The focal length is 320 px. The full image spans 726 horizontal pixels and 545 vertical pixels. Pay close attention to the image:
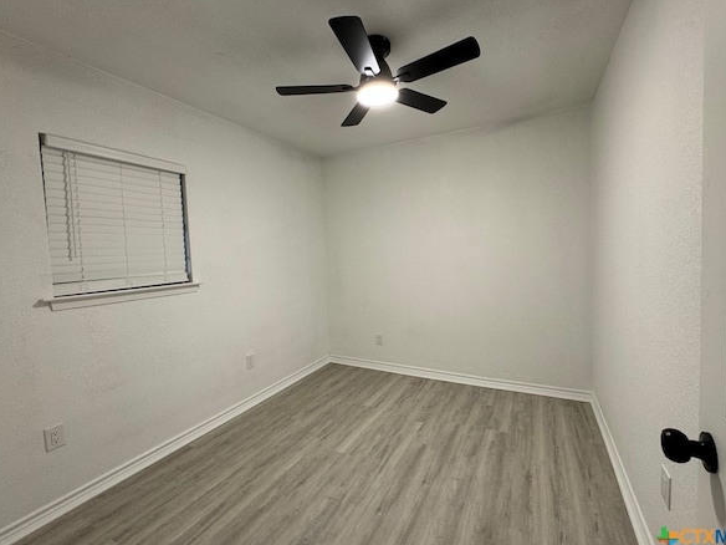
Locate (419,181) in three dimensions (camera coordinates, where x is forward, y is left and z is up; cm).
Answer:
(325, -58, 94)

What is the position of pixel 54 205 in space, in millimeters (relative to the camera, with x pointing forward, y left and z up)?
(1763, 1656, 360)

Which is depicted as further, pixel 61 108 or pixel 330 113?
pixel 330 113

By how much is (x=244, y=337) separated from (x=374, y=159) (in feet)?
7.31

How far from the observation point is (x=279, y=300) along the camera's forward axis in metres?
3.23

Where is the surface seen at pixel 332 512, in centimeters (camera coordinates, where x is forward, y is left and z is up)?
(167, 15, -122)

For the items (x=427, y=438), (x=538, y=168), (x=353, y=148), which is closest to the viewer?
(x=427, y=438)

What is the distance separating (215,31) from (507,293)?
2819 mm

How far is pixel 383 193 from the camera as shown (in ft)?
11.3

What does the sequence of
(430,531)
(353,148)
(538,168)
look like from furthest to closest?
(353,148) → (538,168) → (430,531)

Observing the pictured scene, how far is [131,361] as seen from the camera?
6.82 feet

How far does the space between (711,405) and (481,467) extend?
167cm

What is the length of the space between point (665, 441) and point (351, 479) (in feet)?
5.57

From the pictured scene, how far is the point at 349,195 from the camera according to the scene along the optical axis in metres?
3.66

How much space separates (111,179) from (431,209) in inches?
100

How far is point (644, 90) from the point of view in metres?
1.30

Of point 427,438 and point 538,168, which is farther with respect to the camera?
point 538,168

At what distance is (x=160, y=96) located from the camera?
87.0 inches

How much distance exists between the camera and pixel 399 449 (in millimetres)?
2158

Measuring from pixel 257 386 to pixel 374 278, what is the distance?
159cm

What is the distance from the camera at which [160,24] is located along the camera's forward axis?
1555mm

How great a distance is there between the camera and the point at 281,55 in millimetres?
1791

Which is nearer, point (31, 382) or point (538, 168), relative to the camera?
point (31, 382)
